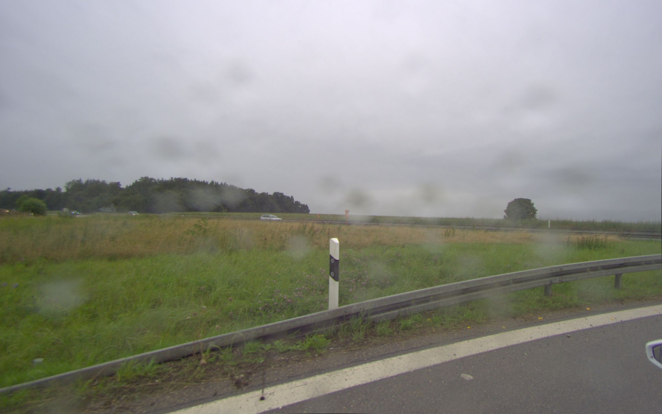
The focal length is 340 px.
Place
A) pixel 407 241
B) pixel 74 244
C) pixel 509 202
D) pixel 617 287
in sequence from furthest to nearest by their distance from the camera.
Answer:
pixel 509 202 → pixel 407 241 → pixel 74 244 → pixel 617 287

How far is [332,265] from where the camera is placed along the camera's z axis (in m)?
7.68

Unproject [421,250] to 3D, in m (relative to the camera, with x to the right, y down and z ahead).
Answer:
(2.61, 1.15, 10.02)

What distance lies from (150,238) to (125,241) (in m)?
0.98

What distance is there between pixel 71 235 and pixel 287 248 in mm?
6392

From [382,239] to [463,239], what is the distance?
11.5ft

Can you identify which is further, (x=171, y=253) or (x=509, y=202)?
(x=509, y=202)

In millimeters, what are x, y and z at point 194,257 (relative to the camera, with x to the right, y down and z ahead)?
(-3424, 1135, 8378)

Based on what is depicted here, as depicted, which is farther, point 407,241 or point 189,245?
point 407,241

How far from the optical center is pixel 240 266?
7482 millimetres

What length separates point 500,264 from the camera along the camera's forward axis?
321 inches

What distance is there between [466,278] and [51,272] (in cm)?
810

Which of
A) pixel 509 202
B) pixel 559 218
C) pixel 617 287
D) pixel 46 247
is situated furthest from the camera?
pixel 509 202

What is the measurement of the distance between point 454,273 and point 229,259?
5400 mm

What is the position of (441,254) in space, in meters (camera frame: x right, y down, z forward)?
(2.99, 1.21, 9.41)

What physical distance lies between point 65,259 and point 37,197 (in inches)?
3472

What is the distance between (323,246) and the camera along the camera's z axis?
1129 cm

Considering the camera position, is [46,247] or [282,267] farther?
[46,247]

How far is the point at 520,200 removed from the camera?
7513cm

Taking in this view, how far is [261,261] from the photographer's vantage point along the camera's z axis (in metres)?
8.64

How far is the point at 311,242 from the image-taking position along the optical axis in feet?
38.9

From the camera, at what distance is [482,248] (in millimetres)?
11487

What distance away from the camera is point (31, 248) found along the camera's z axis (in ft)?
27.2
